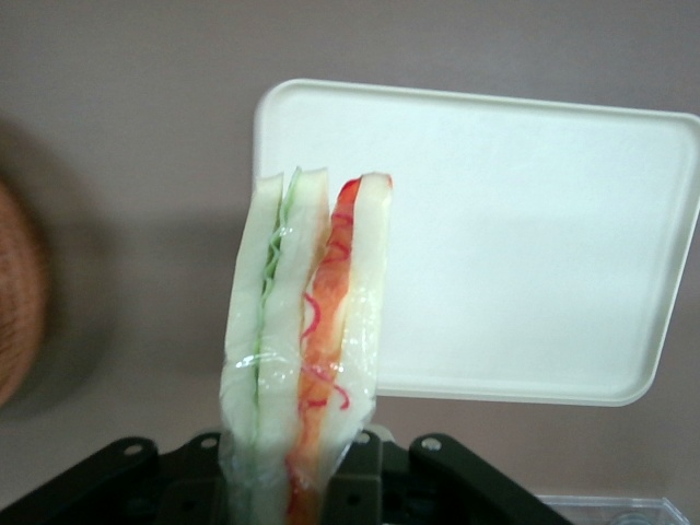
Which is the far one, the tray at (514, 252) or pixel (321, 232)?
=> the tray at (514, 252)
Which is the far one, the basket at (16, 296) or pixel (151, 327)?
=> pixel (151, 327)
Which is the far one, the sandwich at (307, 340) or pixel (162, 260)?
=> pixel (162, 260)
